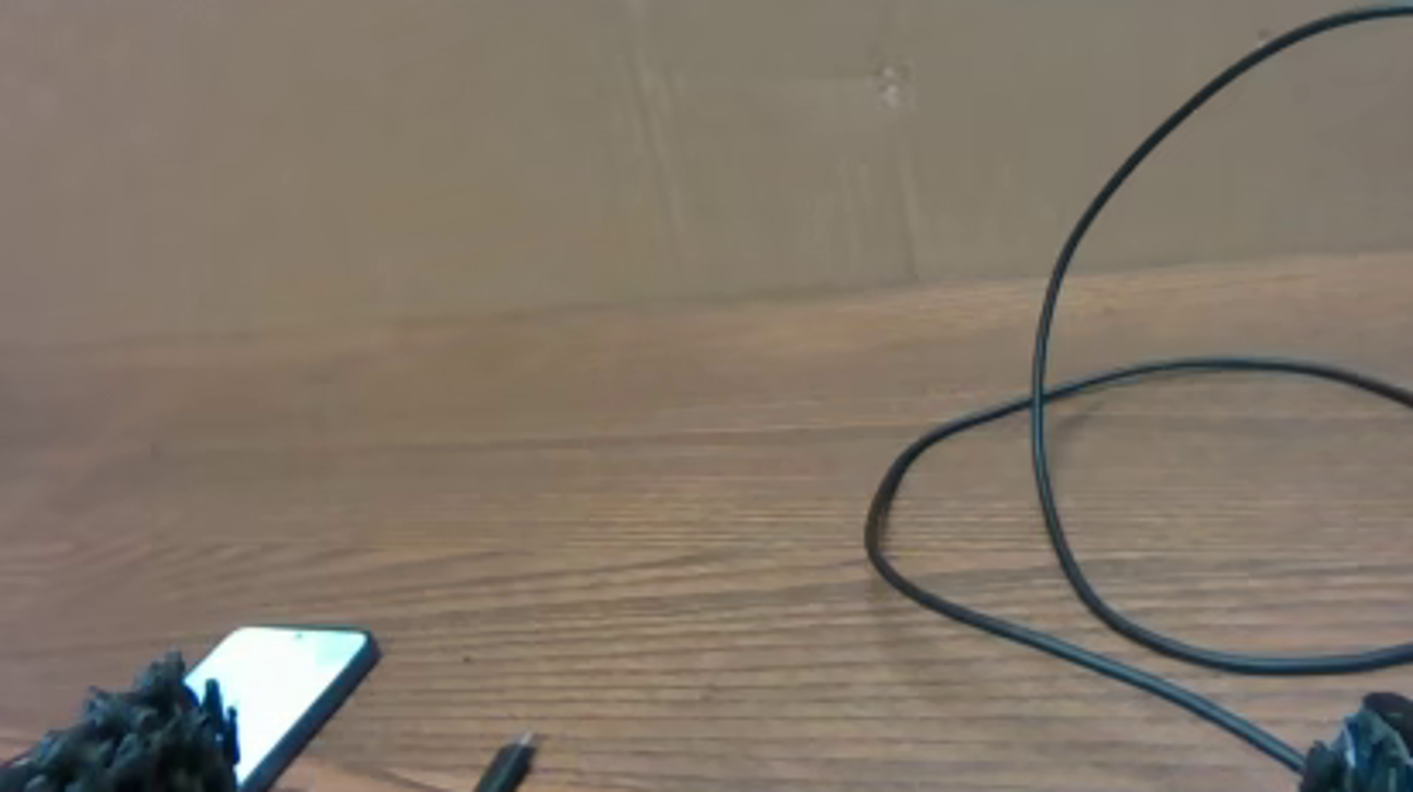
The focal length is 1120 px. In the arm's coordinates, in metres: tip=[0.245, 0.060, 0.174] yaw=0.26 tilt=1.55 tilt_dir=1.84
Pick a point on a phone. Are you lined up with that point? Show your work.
Phone: pixel (286, 670)
Going straight down, the gripper lands: below the image
Gap right in the image ~ -0.242 m
Gap up in the image ~ 0.257 m
Image right, in the arm's axes = (cos(yaw), sin(yaw)) = (cos(0.26), sin(0.26)) = (0.966, 0.257)
Image up, in the arm's axes = (-sin(yaw), cos(yaw)) = (-0.257, 0.966)
Move = gap right * image right + gap up * image up = -0.242 * (0.966, 0.257) + 0.257 * (-0.257, 0.966) = (-0.300, 0.186) m
Target = tip + move = (0.245, 0.060) + (-0.300, 0.186) = (-0.055, 0.246) m
Length of the move = sqrt((-0.300)**2 + 0.186**2) = 0.353 m
Lined up (within 0.02 m)? 0.353 >= 0.02, so no
